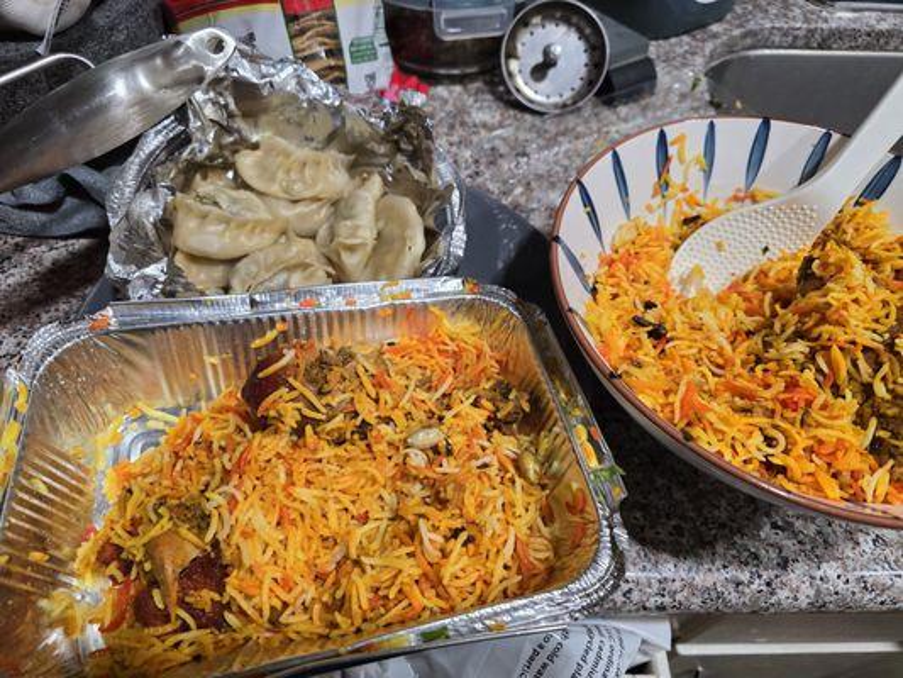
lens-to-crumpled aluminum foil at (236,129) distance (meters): 0.56
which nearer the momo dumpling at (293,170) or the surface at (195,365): surface at (195,365)
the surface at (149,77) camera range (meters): 0.48
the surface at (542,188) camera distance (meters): 0.59
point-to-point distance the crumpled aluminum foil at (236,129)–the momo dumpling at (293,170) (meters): 0.04
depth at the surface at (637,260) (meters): 0.47
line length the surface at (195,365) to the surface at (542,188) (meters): 0.26
